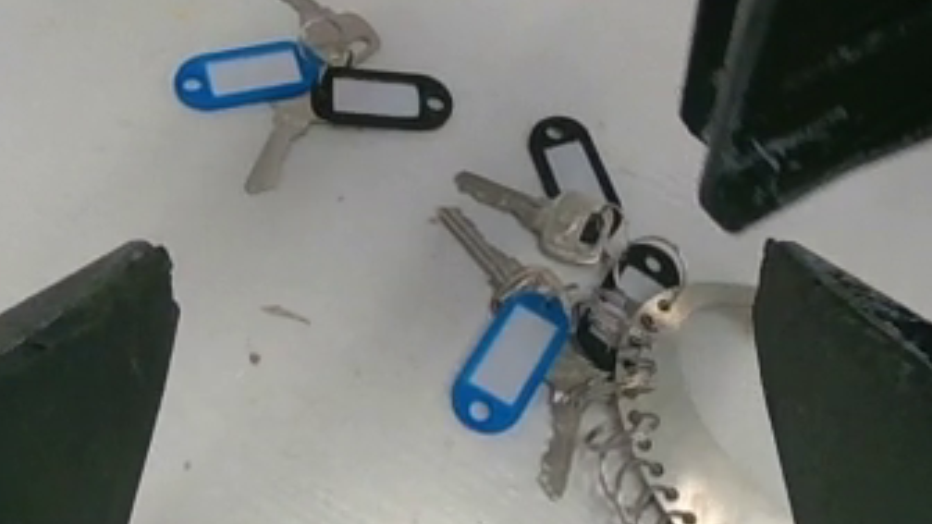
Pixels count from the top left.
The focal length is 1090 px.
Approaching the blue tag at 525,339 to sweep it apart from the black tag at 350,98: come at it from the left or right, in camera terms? Left.
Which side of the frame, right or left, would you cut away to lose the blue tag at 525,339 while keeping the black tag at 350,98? Right.
